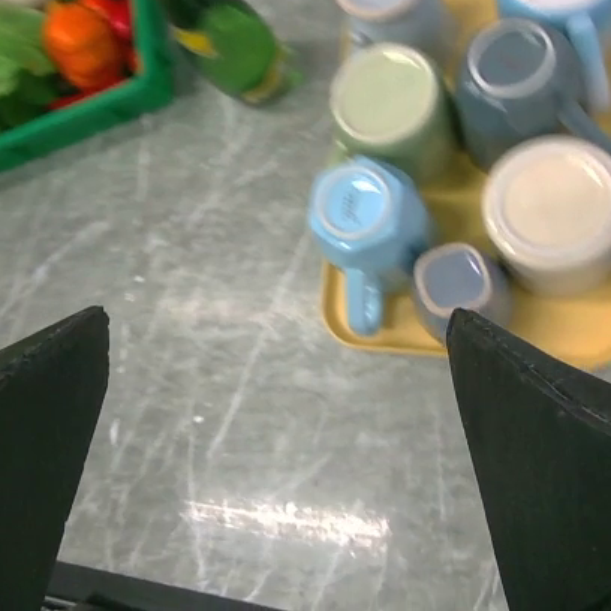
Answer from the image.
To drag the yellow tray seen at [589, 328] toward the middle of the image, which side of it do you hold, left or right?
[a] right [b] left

b

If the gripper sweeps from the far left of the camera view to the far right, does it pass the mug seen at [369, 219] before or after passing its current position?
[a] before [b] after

b

